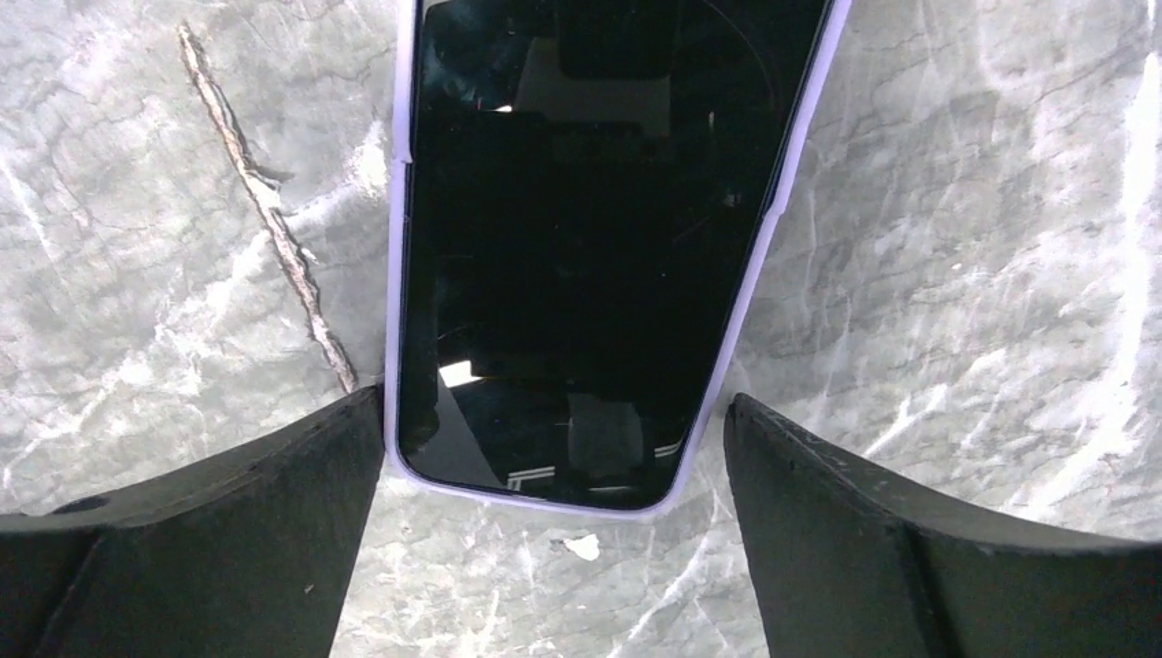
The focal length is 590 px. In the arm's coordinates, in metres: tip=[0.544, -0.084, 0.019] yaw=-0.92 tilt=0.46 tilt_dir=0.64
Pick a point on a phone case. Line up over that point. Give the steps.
Phone case: at (393, 274)
Where the gripper would land: (555, 402)
Gap right in the picture ≈ -0.036 m
Gap up in the picture ≈ 0.036 m
Picture right, in the arm's axes = (cos(yaw), sin(yaw)) = (cos(-0.92), sin(-0.92)) = (0.606, -0.796)
Picture up, in the arm's axes = (-sin(yaw), cos(yaw)) = (0.796, 0.606)
Move = gap right × picture right + gap up × picture up = -0.036 × (0.606, -0.796) + 0.036 × (0.796, 0.606) = (0.007, 0.050) m
Target = tip + move = (0.544, -0.084) + (0.007, 0.050) = (0.551, -0.034) m
Length of the move = √(0.007² + 0.050²) = 0.050 m
Already lined up (within 0.02 m)? 0.050 ≥ 0.02, so no
